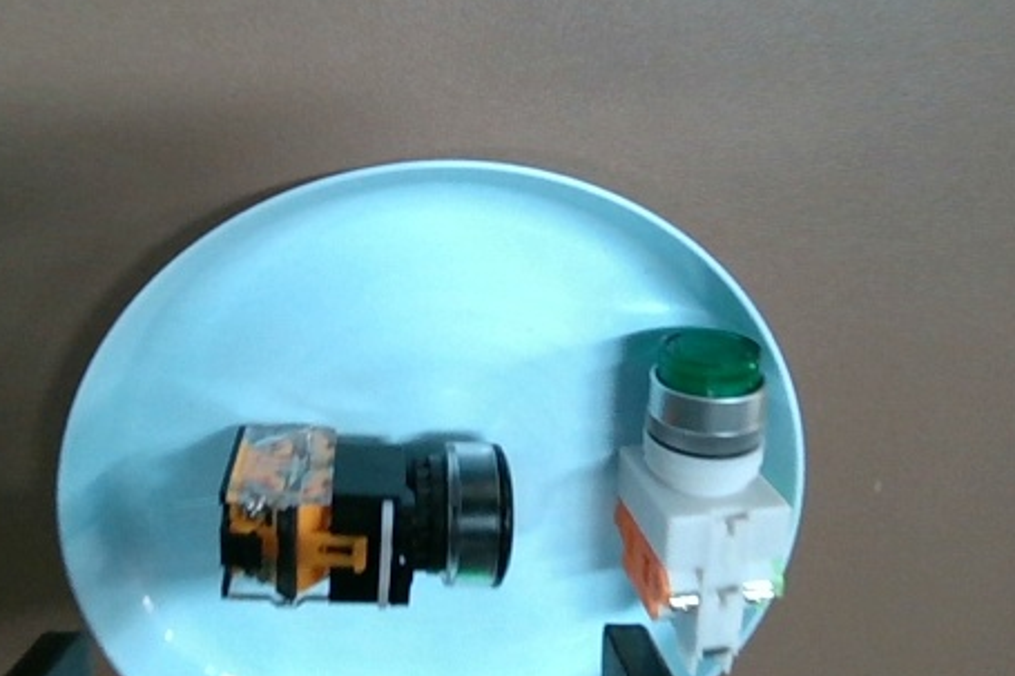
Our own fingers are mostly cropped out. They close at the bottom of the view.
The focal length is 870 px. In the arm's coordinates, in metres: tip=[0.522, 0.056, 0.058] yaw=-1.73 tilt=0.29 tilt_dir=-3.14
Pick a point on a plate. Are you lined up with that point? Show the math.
Plate: pixel (407, 300)
Going straight down, the gripper lands at: (353, 542)
Error right in the picture ≈ 0.015 m
Error up in the picture ≈ 0.045 m
Picture right, in the arm's axes = (cos(yaw), sin(yaw)) = (cos(-1.73), sin(-1.73)) = (-0.159, -0.987)
Picture up, in the arm's axes = (-sin(yaw), cos(yaw)) = (0.987, -0.159)
Move = error right * picture right + error up * picture up = 0.015 * (-0.159, -0.987) + 0.045 * (0.987, -0.159) = (0.042, -0.022) m
New position = tip + move = (0.522, 0.056) + (0.042, -0.022) = (0.564, 0.034) m
Distance to move = sqrt(0.042^2 + (-0.022)^2) = 0.047 m
Lined up (within 0.02 m)? 0.047 >= 0.02, so no
